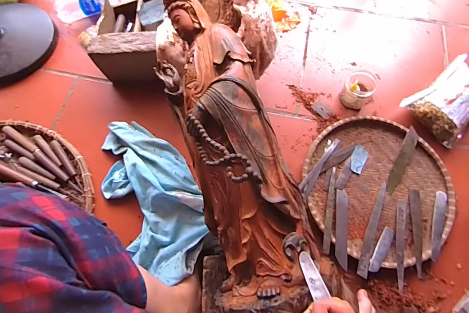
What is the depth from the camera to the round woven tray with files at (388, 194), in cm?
64.7
